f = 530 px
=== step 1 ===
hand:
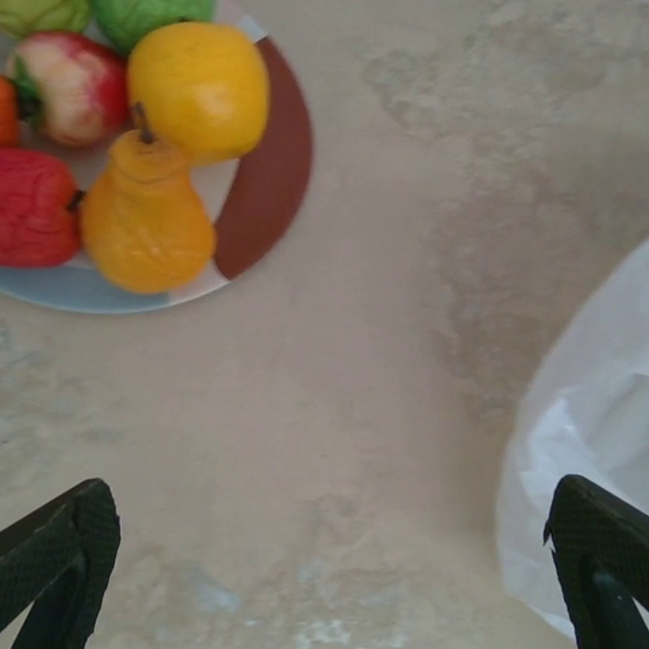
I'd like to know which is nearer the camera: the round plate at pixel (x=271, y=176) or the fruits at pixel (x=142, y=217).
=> The fruits.
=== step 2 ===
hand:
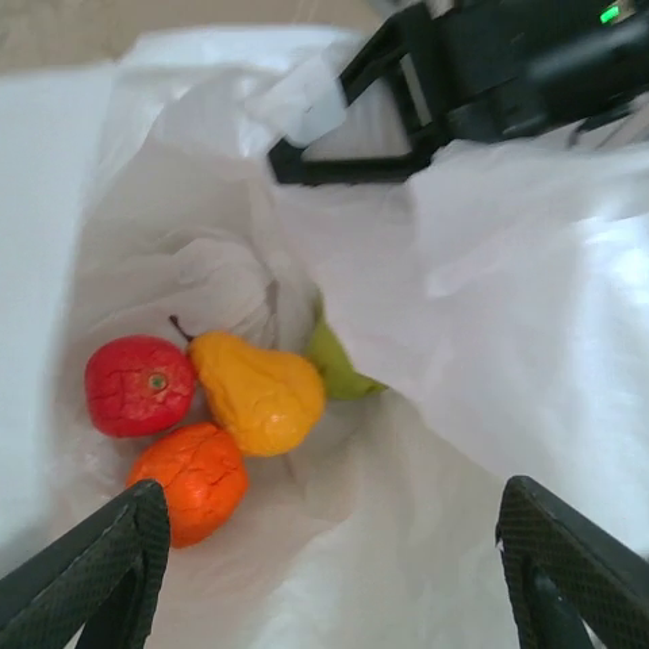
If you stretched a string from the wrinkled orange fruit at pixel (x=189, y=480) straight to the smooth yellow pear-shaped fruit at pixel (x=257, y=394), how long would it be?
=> 6.0cm.
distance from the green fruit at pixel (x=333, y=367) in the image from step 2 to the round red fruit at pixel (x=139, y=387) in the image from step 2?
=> 12.5cm.
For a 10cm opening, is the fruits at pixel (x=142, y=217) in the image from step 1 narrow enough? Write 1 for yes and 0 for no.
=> 1
